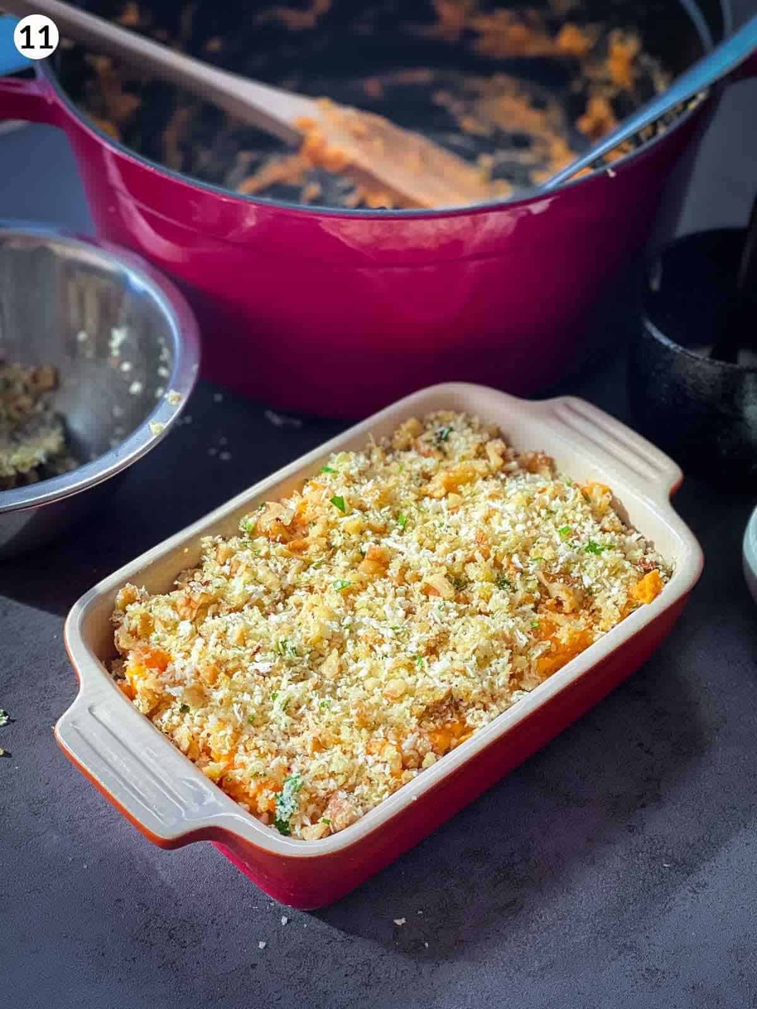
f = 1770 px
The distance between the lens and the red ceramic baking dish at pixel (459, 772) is 55.8 cm.
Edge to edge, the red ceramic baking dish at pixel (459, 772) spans 12.5 cm.
